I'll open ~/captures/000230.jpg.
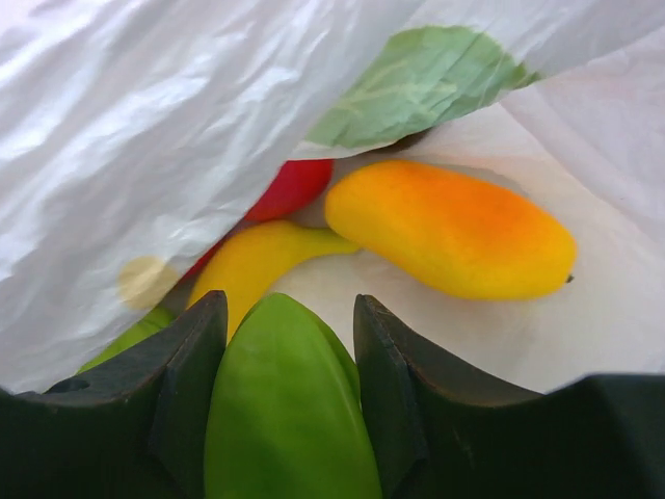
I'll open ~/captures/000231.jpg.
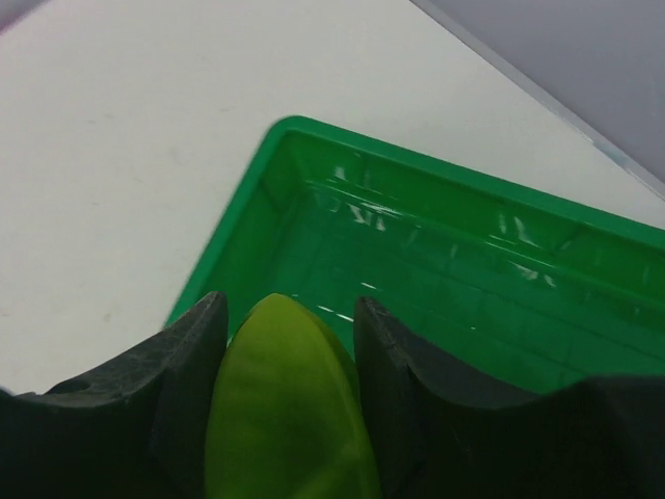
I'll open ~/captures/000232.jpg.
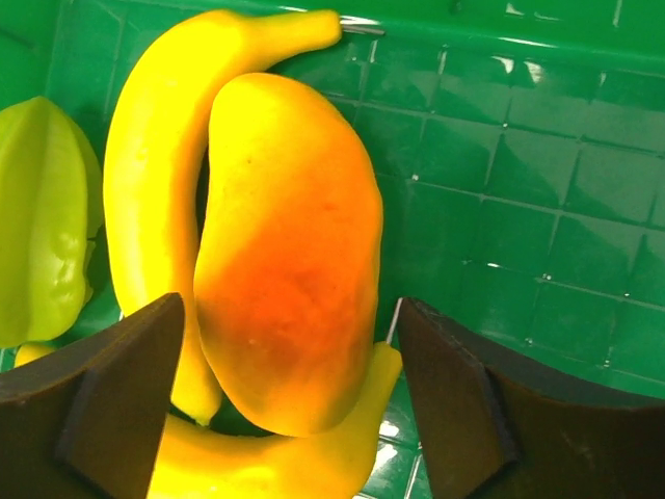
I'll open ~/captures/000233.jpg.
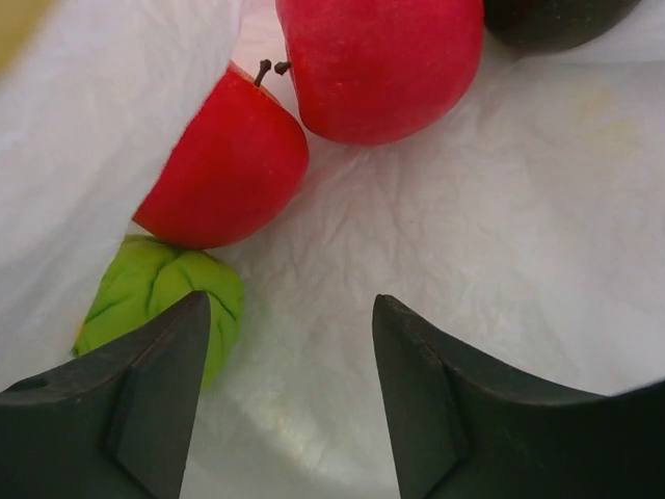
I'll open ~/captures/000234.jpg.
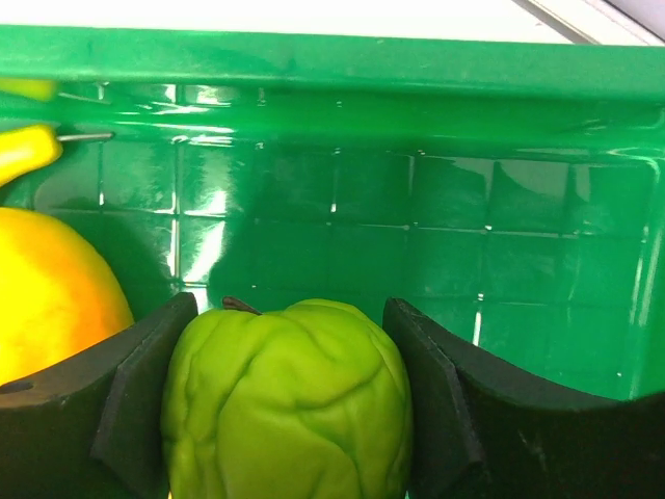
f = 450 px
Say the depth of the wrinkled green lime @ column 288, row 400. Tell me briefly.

About 87 mm.

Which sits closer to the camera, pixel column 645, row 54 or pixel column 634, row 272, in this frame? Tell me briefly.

Pixel column 645, row 54, by the look of it.

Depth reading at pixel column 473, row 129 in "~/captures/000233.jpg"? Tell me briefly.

Somewhere near 191 mm.

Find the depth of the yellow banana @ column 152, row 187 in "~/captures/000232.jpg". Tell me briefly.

Approximately 154 mm.

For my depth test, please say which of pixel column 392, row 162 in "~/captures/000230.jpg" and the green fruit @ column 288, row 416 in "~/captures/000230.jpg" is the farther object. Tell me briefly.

Pixel column 392, row 162 in "~/captures/000230.jpg", by depth.

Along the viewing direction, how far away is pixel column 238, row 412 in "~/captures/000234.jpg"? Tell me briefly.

86 mm from the camera.

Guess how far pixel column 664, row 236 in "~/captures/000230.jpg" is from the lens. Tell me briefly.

Roughly 243 mm from the viewpoint.

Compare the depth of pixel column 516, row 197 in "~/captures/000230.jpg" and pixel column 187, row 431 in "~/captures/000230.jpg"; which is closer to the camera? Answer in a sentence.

Pixel column 187, row 431 in "~/captures/000230.jpg" is closest.

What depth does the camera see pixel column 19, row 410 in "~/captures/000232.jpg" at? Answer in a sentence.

I'd estimate 58 mm.

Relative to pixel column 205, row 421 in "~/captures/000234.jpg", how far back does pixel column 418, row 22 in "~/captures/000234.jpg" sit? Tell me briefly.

By about 66 mm.

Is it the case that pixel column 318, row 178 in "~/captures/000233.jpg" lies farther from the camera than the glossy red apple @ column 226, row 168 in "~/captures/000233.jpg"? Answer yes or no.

Yes

